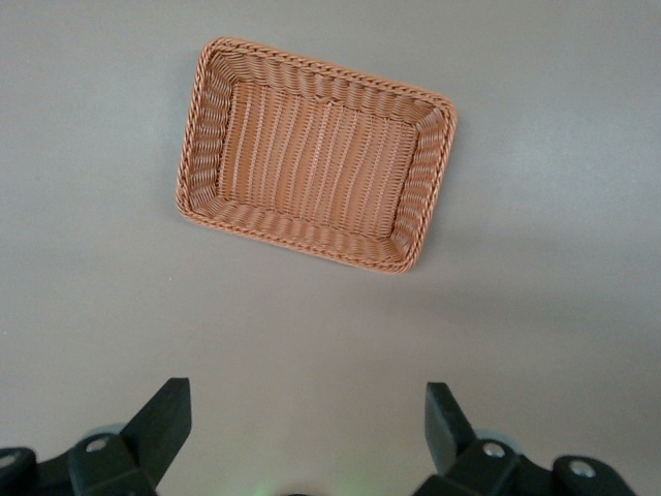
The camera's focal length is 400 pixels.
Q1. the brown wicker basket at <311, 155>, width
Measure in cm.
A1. Close to 34.2 cm.

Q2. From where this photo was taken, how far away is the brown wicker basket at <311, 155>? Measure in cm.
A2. Maybe 58.7 cm.

